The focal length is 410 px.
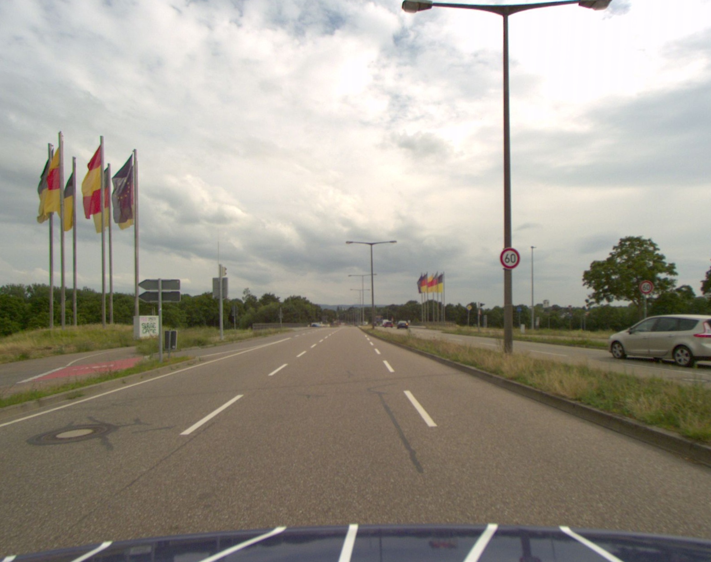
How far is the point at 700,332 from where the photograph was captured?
39.2ft

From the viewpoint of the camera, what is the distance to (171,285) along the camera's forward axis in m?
15.4

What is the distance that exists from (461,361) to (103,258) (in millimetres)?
39700

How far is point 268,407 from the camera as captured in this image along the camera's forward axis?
7722 millimetres

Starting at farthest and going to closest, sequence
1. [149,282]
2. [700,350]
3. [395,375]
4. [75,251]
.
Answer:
[75,251] > [149,282] > [700,350] > [395,375]

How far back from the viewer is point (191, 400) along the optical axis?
873 centimetres

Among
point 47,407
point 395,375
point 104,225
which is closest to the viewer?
point 47,407

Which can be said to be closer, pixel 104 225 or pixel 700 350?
pixel 700 350

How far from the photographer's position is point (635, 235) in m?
43.6

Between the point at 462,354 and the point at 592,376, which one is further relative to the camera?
the point at 462,354

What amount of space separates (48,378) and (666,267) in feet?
162

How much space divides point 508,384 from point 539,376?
2.00 ft

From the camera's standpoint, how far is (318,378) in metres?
11.5

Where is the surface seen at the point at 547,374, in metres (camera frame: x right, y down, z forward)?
(3.83, 1.90, 8.11)

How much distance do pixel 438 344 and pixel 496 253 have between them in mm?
5285

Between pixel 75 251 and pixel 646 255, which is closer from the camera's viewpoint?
pixel 646 255

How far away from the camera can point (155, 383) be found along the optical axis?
11406 mm

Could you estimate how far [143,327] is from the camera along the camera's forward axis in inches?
1289

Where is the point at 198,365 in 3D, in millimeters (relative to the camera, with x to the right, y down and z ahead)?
(-6143, 3332, 15683)

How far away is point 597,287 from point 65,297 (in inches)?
2237

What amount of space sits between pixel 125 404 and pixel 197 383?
106 inches

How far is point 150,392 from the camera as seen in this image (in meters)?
9.13

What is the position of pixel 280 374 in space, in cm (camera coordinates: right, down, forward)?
(-233, 290, 1236)
